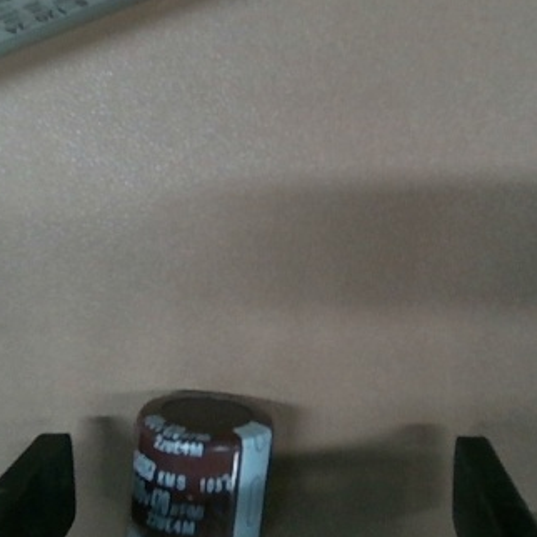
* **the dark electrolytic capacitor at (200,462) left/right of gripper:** Left
